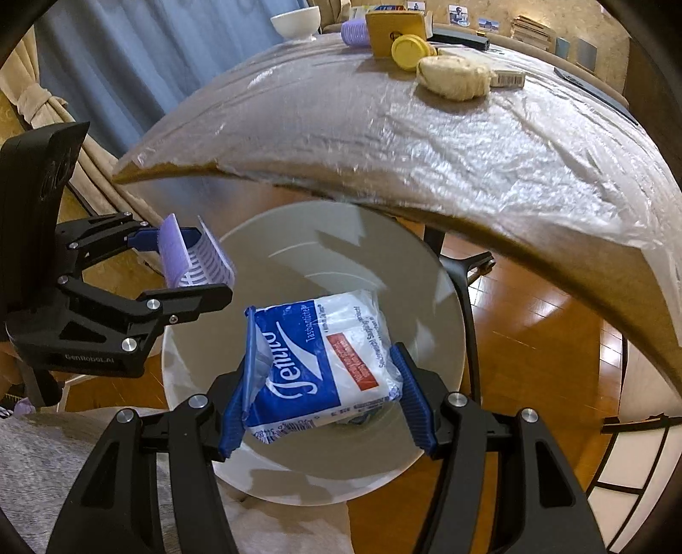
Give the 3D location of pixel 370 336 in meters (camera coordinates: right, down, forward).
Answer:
(0.017, 0.020, 0.107)

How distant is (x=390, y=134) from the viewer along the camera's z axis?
121 millimetres

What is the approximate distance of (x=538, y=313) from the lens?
72.7cm

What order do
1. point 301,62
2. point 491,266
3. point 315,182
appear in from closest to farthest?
point 315,182
point 301,62
point 491,266

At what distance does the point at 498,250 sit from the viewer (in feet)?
0.29

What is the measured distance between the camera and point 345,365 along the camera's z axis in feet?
0.32

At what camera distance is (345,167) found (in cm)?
11.6

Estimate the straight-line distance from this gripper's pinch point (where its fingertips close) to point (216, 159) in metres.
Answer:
0.15

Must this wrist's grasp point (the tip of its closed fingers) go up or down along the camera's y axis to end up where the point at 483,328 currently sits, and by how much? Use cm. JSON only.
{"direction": "down", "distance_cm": 10.8}

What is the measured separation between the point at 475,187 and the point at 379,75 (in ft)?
0.51

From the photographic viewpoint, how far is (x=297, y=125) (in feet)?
0.48

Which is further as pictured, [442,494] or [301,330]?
[301,330]

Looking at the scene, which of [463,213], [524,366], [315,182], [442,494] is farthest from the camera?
[524,366]

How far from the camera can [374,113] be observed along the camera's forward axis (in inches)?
5.30

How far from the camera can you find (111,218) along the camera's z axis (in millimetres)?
154

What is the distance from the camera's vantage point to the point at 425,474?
605 millimetres

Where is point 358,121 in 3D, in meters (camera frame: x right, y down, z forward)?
(0.017, -0.098, 0.133)

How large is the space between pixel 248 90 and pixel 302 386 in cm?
28.0

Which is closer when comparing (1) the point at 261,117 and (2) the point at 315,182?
(2) the point at 315,182

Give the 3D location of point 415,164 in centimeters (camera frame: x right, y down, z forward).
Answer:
(4.0, -5.7, 10.7)

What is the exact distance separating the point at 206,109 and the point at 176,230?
173mm

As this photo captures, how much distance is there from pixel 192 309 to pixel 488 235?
139mm

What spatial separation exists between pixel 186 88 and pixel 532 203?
3.537ft

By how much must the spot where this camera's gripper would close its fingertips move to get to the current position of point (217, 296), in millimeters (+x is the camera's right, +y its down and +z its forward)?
(-64, -31, 9)

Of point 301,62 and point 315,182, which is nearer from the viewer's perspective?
point 315,182

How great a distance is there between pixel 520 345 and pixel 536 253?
35.10 inches

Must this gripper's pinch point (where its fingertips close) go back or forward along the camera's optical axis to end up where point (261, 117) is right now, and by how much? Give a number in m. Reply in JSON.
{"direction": "forward", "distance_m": 0.035}
